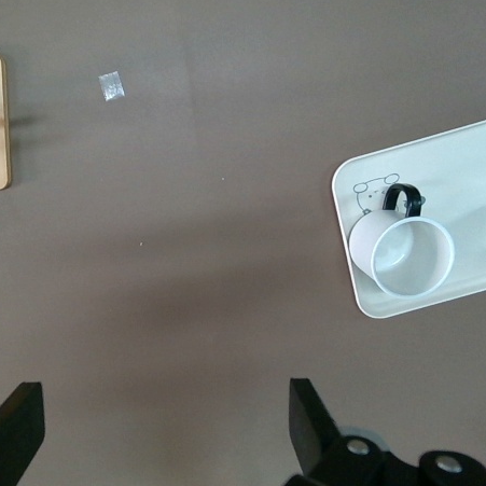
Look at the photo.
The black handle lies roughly 40 cm from the fingertips.
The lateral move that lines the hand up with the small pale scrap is 9 cm to the left.
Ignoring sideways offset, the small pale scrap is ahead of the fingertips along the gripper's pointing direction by 35 cm.
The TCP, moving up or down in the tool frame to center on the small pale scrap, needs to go 21 cm up.
